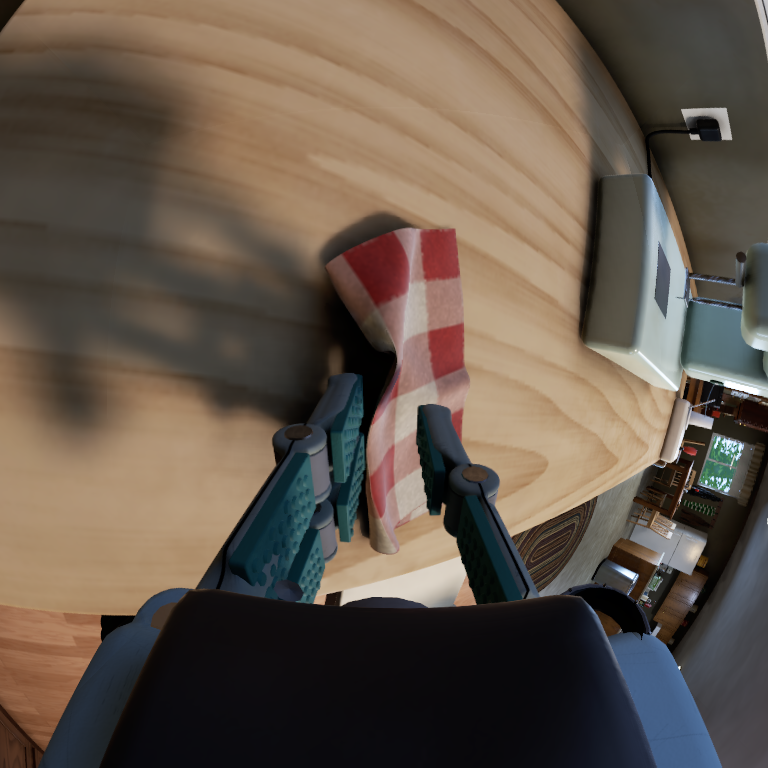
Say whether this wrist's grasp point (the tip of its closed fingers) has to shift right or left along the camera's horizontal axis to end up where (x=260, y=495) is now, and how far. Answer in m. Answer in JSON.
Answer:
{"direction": "left", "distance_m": 0.028}

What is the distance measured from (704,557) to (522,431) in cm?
815.9

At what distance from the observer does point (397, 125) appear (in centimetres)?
14.1

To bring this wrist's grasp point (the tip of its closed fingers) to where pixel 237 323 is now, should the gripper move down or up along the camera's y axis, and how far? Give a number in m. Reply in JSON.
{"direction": "up", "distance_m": 0.046}

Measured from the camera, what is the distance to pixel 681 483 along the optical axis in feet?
12.718

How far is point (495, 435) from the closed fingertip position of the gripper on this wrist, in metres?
0.131

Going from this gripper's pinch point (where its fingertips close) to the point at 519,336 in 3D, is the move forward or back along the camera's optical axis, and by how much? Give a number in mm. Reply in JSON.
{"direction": "forward", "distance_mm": 98}

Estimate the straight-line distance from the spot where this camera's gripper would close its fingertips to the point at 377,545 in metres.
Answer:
0.077

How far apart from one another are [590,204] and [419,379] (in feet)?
0.855

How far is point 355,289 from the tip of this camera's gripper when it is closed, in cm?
6.2

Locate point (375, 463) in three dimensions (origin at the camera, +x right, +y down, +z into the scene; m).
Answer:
(-0.004, 0.036, 0.158)

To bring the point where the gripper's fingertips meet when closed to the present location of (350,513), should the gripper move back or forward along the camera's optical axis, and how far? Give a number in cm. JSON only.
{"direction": "back", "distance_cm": 2.2}

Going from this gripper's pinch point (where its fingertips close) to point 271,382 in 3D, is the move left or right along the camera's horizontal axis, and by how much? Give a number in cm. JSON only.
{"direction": "left", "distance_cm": 4.8}

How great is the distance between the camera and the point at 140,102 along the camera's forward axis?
0.079 m

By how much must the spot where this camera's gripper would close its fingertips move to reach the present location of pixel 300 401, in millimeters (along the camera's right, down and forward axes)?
(-38, -16, 17)

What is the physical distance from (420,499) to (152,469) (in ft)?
0.485

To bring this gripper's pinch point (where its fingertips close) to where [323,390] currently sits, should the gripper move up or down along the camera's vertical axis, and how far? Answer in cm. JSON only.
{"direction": "up", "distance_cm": 2.0}

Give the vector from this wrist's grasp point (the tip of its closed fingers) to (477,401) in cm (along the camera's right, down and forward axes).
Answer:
(5.6, -1.2, 8.5)

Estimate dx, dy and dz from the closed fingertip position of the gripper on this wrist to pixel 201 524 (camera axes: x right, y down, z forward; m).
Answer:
(-0.082, 0.038, 0.001)

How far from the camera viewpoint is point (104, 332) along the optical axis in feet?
0.316
